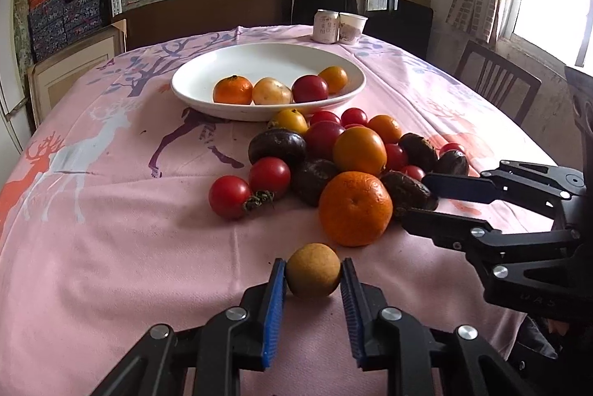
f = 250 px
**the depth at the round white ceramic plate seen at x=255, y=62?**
Roughly 36.6 cm from the viewpoint.

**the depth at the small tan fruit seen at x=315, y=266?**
Roughly 11.2 cm from the viewpoint.

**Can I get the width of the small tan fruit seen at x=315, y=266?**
Around 2.5 cm across.

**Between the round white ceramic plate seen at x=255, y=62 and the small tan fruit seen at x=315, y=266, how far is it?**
Just about 37.9 cm.

